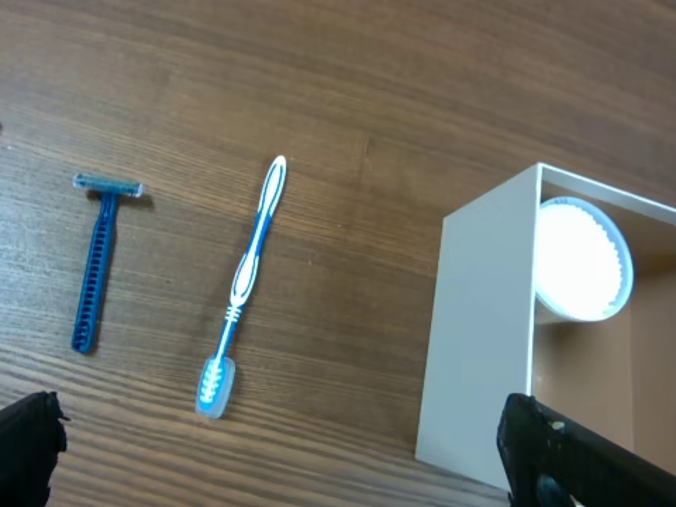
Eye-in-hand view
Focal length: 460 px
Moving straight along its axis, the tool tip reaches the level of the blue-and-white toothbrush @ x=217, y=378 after 14.4 cm.
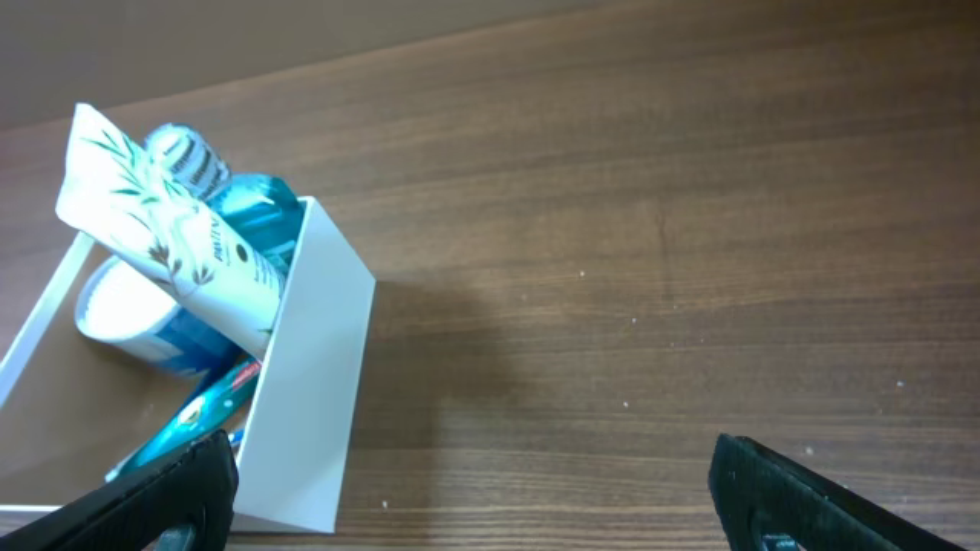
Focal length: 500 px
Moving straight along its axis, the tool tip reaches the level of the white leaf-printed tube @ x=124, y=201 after 12.3 cm.
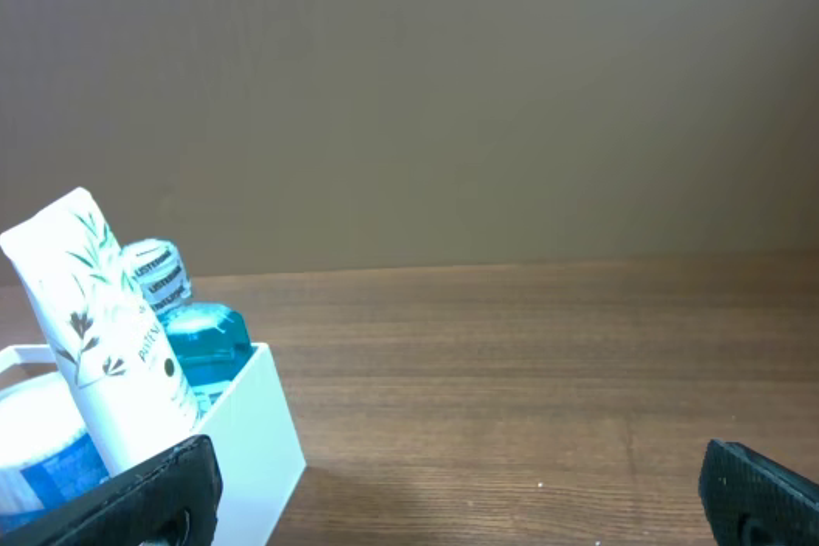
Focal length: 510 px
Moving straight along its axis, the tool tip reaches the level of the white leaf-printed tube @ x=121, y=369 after 10.2 cm.
